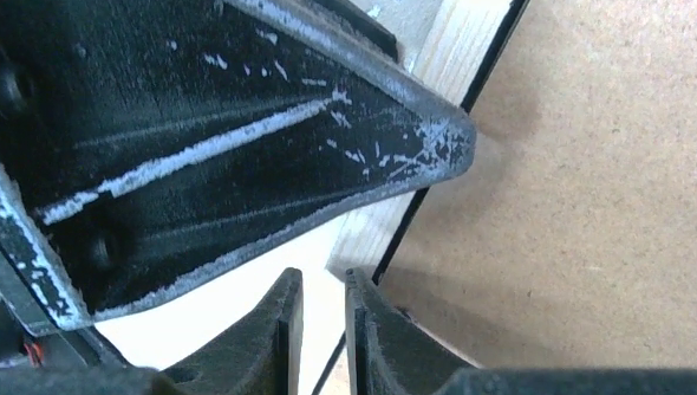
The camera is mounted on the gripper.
Distance of the spot at pixel (78, 33) from the lens?
Around 2.9 in.
depth of the spot at pixel (311, 69)
Around 3.4 in.
Where along the depth axis is the spot at pixel (642, 128), counting from the camera?
Around 4.3 in.
What distance separates the spot at pixel (621, 23) from the camera?
Around 4.2 in.
Estimate the distance between the camera and the spot at pixel (324, 24).
Around 3.2 in.
From where this photo was taken, how far away is the spot at pixel (561, 226)?
Around 4.9 in.
Find the real distance, not the image one, between the spot at pixel (561, 226) and the spot at pixel (311, 69).
Around 3.0 in.
Work out how far the spot at pixel (621, 23) is from the spot at pixel (642, 128).
Around 0.9 in.
